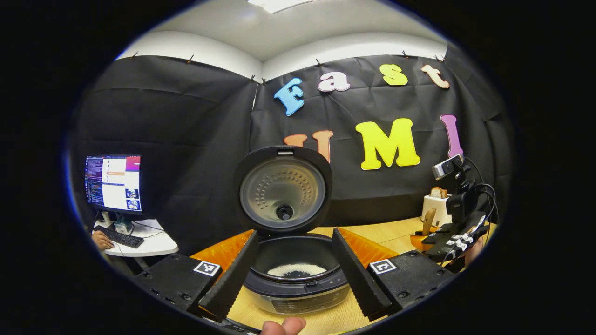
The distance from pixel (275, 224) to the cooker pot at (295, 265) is 0.139 metres.
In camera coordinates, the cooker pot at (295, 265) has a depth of 0.304 metres.
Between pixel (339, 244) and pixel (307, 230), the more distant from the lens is pixel (307, 230).
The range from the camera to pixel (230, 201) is 0.876 metres.
